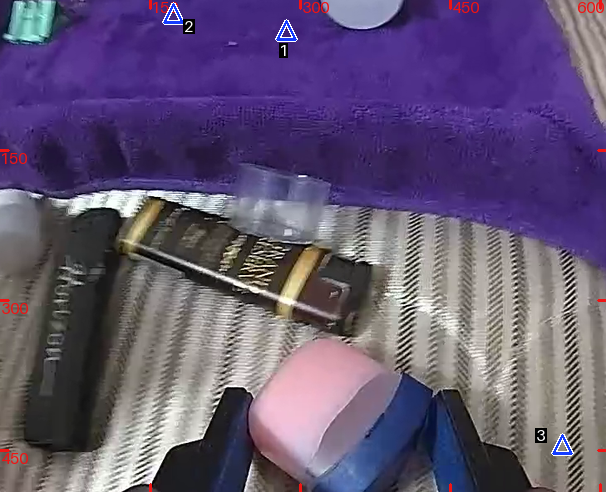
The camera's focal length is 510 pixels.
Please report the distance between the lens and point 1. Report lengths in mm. 226
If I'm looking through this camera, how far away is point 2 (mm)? 254
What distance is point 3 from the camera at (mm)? 111
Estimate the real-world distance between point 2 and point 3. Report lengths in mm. 267
